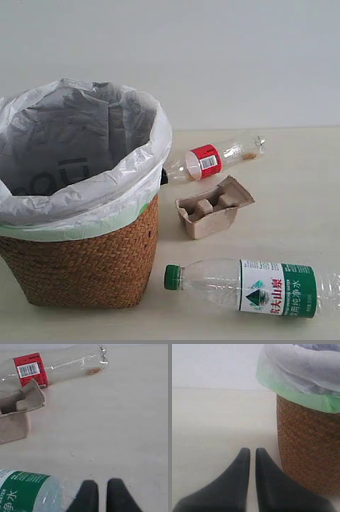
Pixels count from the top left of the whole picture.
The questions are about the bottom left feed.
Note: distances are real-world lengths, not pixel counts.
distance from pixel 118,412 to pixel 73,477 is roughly 14cm
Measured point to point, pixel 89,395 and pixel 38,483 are 26cm apart.
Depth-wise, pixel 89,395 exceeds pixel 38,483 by 23cm.
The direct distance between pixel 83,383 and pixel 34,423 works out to 13cm.
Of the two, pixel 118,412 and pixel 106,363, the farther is pixel 106,363.
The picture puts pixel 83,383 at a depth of 55cm.
